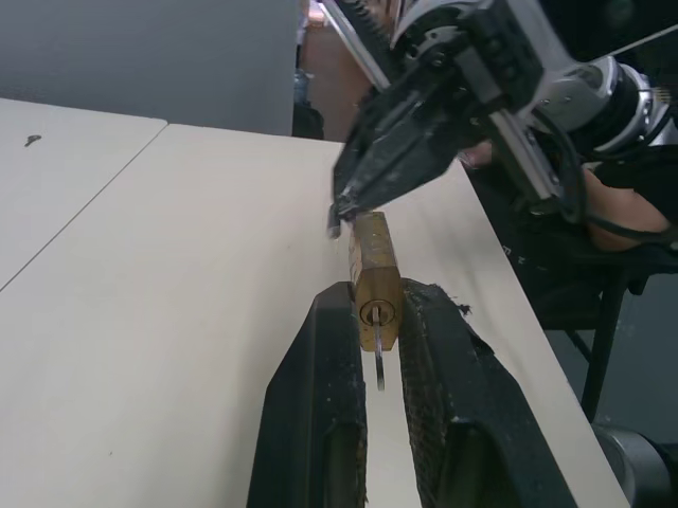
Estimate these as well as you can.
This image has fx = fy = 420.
Question: The brass padlock at (376,276): how wide? Roughly is fine.
Answer: 1cm or so.

